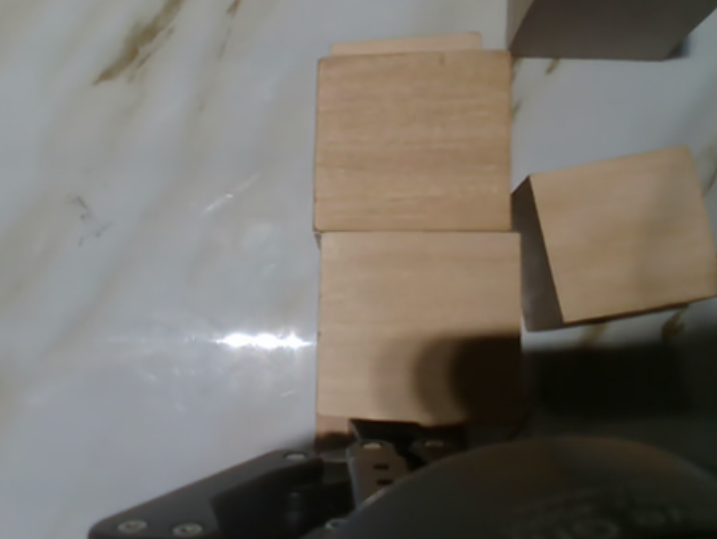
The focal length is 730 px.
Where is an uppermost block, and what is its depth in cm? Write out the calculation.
Pixel: (412, 150)
Endpoints: (317, 140), (508, 140)
Size in the image = 508 - 317 = 191 px
Real size ≈ 4.9 cm
Depth = focal length × real size / size in the image = 730 × 4.9 / 191 = 18.7 cm
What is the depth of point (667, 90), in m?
0.278
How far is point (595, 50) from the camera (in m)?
0.276
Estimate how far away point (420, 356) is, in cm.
18.3
